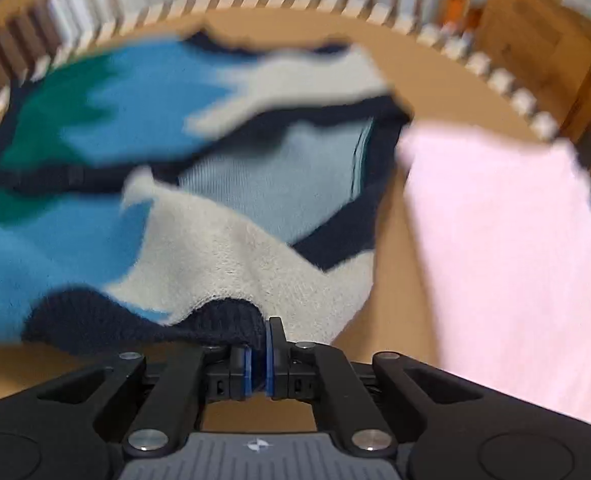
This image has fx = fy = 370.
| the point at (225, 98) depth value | 38.5 centimeters. |
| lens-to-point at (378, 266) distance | 30.1 centimeters. |
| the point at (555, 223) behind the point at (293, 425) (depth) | 7.1 centimeters. |
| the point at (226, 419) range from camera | 23.2 centimeters. |
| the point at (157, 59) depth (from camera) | 43.3 centimeters. |
